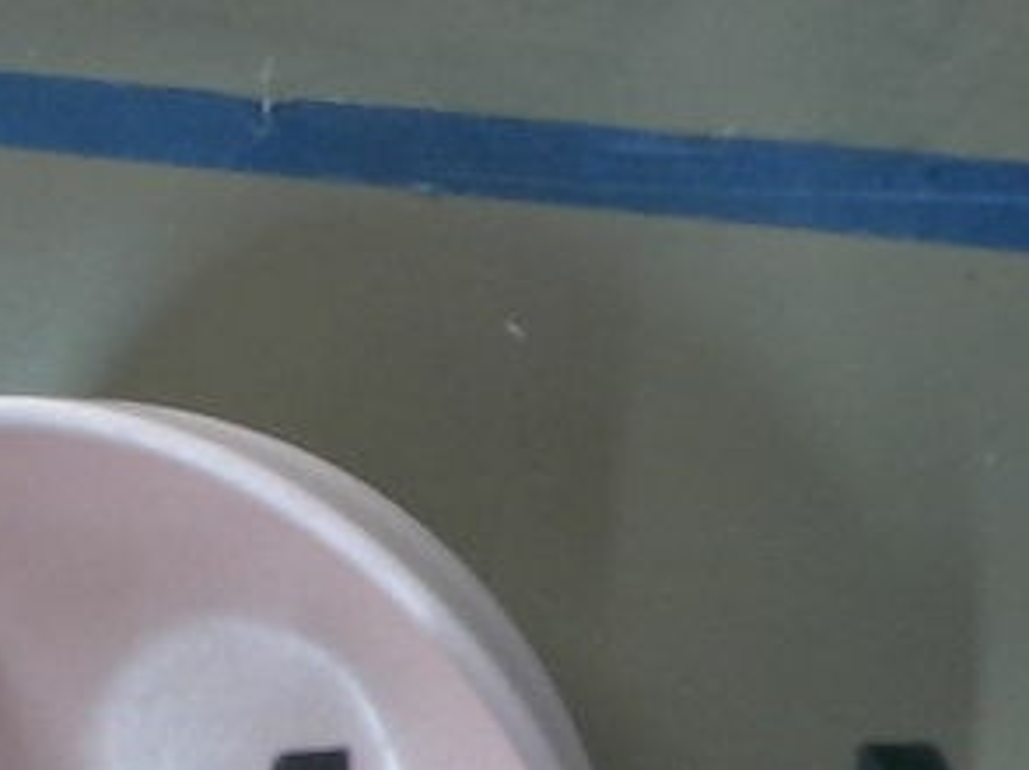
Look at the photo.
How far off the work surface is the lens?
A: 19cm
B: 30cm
A: 19cm
